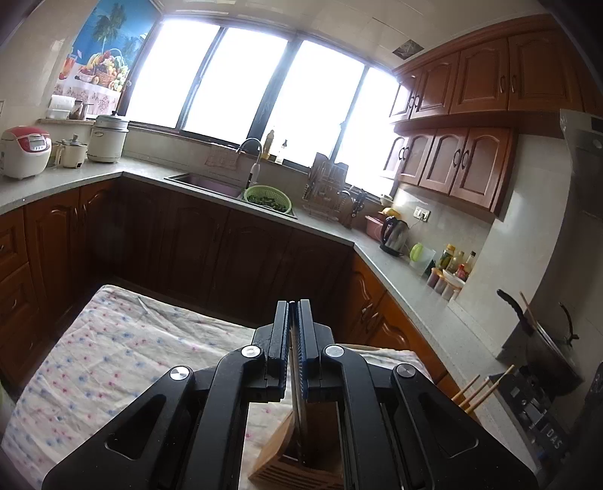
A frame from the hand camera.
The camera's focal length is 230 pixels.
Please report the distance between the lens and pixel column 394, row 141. About 159.9 cm
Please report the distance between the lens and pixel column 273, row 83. About 156.6 cm
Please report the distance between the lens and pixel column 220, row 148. About 155.0 cm
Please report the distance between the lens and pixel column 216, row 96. About 157.6 cm
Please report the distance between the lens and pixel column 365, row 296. About 101.7 cm
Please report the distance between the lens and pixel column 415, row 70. About 118.6 cm
